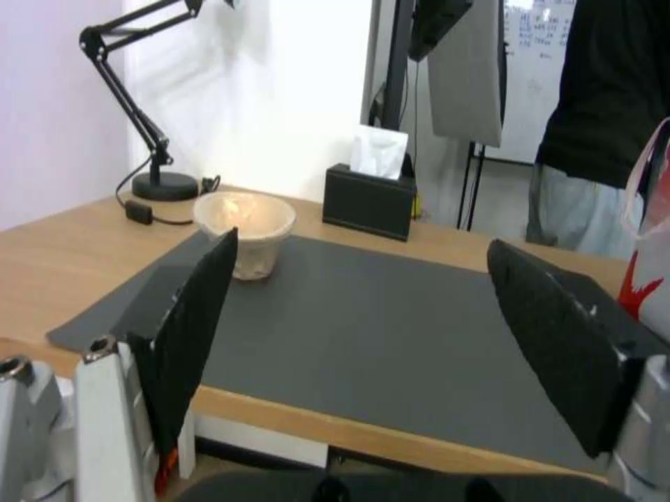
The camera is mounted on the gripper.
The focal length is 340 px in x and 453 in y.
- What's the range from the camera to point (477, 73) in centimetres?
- Roughly 173.7 centimetres.
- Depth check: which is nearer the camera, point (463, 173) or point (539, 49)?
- Should be point (539, 49).
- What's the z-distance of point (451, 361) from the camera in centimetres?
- The camera is 41.2 centimetres from point (451, 361).
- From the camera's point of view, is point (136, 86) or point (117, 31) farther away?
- That would be point (136, 86).
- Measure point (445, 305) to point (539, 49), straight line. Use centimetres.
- Around 260.2 centimetres, point to point.
